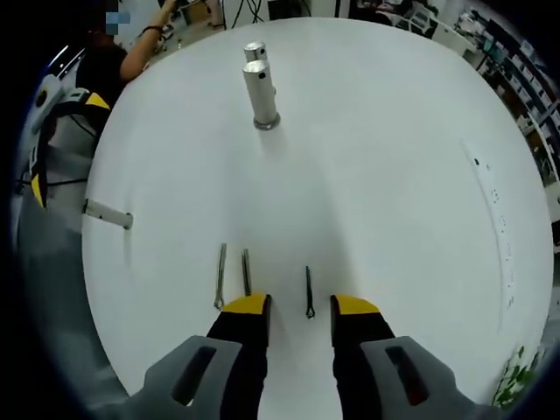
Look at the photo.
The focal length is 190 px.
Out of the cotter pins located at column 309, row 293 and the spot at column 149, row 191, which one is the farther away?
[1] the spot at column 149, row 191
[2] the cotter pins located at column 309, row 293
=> [1] the spot at column 149, row 191
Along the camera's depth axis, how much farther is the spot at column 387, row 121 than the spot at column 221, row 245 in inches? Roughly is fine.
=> 1 inch.
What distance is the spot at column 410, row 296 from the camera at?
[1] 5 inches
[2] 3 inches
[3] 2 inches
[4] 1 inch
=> [1] 5 inches
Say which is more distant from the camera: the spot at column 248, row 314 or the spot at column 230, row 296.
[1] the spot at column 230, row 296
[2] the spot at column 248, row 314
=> [1] the spot at column 230, row 296
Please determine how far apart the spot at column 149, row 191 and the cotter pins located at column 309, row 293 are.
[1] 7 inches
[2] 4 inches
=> [1] 7 inches
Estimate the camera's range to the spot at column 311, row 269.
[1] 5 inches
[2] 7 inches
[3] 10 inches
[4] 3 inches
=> [1] 5 inches
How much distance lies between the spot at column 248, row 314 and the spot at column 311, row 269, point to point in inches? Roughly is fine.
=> 2 inches.
